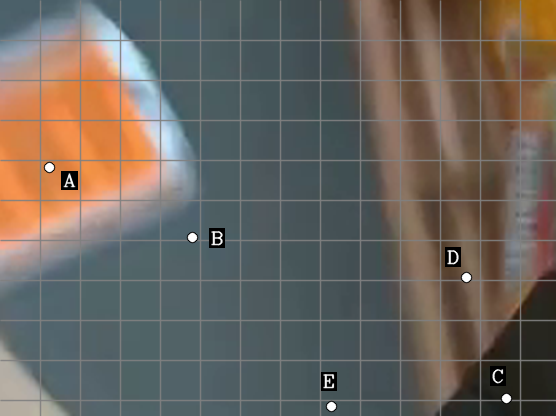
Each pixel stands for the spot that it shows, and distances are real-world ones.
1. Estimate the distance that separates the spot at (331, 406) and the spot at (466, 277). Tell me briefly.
About 6.3 cm.
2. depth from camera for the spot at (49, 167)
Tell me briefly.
31.1 cm, roughly.
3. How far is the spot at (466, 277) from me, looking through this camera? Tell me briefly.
Roughly 27.4 cm from the viewpoint.
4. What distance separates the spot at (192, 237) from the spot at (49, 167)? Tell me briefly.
Just about 5.1 cm.
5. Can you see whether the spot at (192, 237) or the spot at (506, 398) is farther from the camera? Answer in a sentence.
The more distant is the spot at (192, 237).
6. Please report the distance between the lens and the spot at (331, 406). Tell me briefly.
About 29.5 cm.
